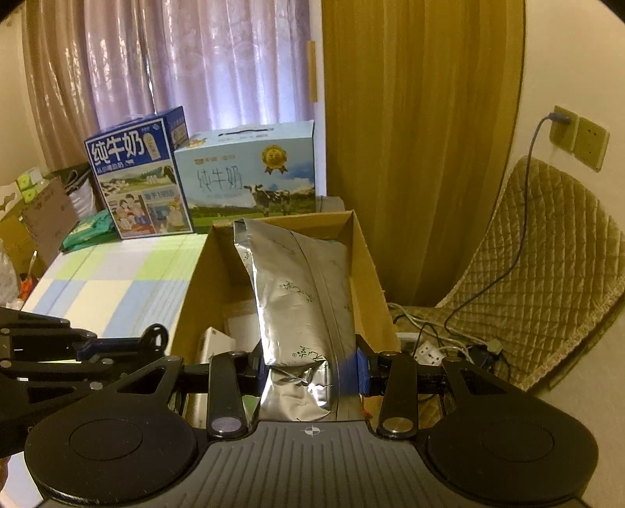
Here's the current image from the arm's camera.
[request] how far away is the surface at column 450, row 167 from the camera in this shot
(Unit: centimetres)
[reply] 66.1 cm
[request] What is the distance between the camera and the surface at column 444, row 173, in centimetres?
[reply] 67.3 cm
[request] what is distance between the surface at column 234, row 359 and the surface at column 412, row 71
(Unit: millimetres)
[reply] 666 mm
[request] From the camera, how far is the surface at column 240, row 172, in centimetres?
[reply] 52.7 cm
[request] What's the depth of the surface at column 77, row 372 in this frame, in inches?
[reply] 4.0 in
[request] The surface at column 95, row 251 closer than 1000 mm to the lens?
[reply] Yes
